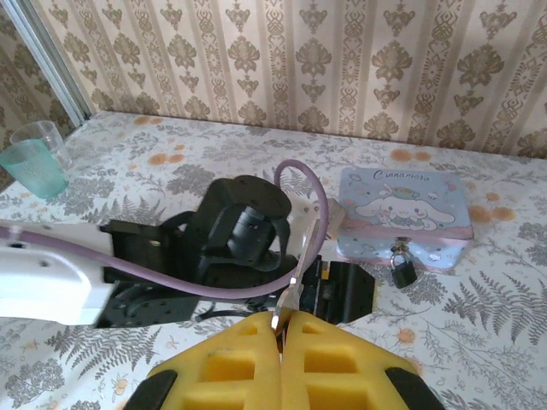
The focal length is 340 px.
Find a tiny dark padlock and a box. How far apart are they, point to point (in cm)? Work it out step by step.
Tiny dark padlock: at (403, 272), depth ≈ 45.1 cm
Box: at (396, 207), depth ≈ 46.5 cm
Gap in the image plane ≈ 8.9 cm
Depth gap = 46.5 − 45.1 = 1.4 cm
Total distance = √(gap in the image plane² + depth gap²) = √(8.9² + 1.4²) = 9.0 cm
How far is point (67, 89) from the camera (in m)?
0.839
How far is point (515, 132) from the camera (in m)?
0.607
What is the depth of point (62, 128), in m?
0.878
